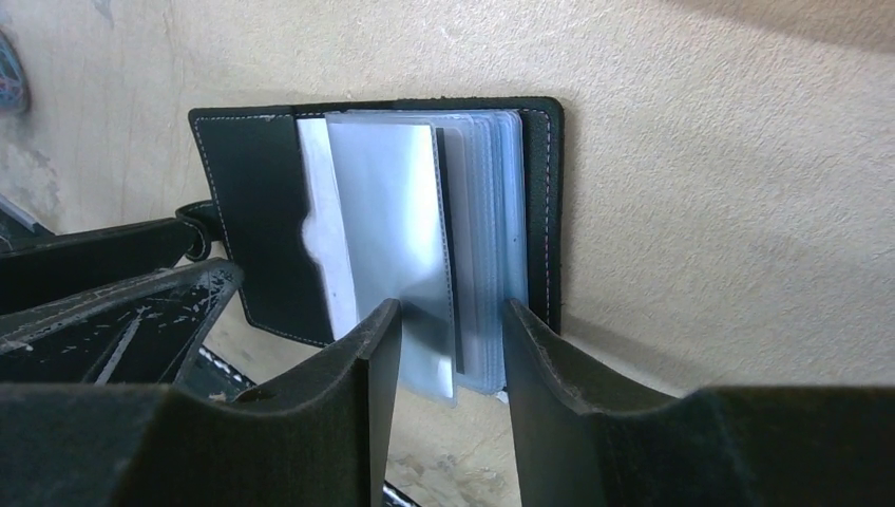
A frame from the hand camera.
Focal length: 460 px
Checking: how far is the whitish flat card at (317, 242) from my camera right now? 7.2 inches
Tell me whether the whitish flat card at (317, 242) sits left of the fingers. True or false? True
